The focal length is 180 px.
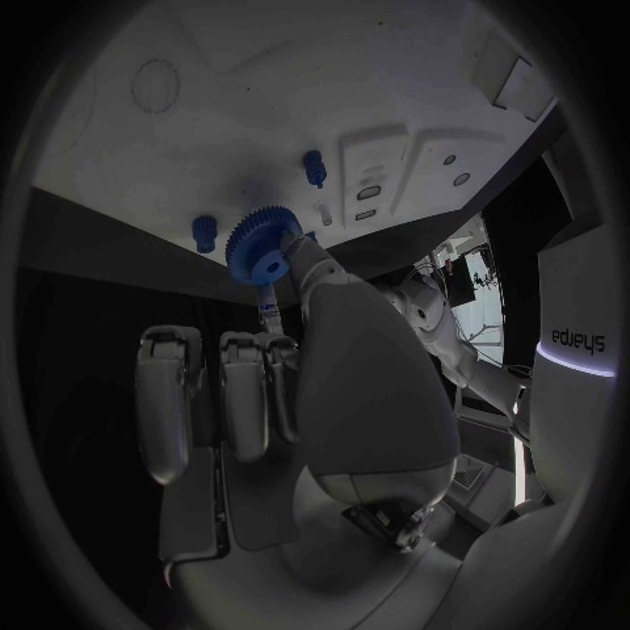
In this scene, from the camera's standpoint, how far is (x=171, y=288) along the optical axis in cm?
20.6

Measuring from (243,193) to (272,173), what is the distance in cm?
2.6

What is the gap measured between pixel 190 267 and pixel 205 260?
0.070 feet

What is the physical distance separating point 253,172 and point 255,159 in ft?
0.033

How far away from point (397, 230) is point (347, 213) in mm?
154

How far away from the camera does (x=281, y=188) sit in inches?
5.05

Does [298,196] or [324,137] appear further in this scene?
[298,196]

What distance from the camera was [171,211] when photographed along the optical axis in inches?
3.91

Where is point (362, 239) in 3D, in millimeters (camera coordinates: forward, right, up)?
(284, 89, 102)

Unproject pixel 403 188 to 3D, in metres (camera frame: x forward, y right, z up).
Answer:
(0.153, 0.097, 0.106)

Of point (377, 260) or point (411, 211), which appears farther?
point (377, 260)

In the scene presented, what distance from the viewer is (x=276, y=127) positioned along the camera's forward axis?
0.260ft

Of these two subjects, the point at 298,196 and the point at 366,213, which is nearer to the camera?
the point at 298,196

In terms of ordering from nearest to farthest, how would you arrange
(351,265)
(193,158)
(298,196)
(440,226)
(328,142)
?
1. (193,158)
2. (328,142)
3. (298,196)
4. (440,226)
5. (351,265)

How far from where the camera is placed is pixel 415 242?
1.189ft

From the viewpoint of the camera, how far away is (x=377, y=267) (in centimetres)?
49.7

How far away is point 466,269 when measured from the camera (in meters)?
1.181

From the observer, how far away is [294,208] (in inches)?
6.21

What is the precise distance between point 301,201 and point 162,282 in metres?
0.196

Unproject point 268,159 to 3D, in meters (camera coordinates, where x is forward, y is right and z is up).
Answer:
(0.099, -0.029, 0.083)

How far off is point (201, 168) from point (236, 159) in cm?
2.3

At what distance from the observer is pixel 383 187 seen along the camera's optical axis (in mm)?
144

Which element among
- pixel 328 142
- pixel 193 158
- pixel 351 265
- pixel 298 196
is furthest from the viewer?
pixel 351 265
